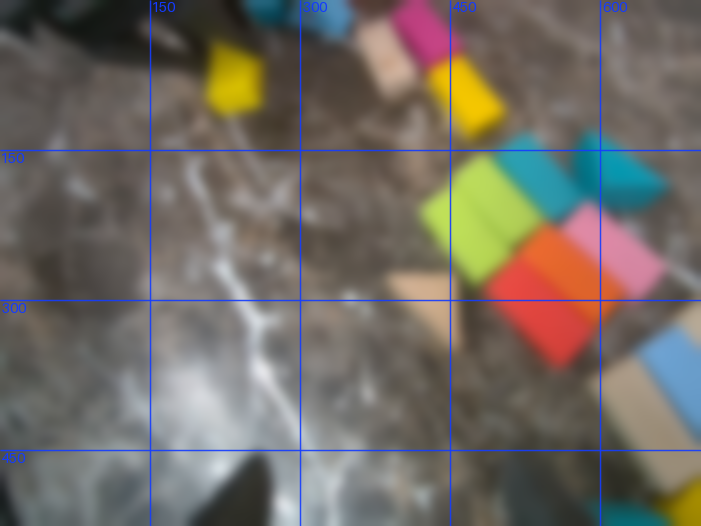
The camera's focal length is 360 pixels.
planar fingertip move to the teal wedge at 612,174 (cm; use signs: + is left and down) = -13.4, -3.5
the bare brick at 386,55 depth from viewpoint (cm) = 27.7
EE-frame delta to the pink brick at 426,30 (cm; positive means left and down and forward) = -2.5, -11.4, 26.7
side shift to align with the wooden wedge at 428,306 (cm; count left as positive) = -2.0
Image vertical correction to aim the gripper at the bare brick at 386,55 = up
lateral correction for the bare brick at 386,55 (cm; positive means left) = 0.6
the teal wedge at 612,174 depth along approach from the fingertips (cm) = 15.9
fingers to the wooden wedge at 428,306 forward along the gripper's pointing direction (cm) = 10.8
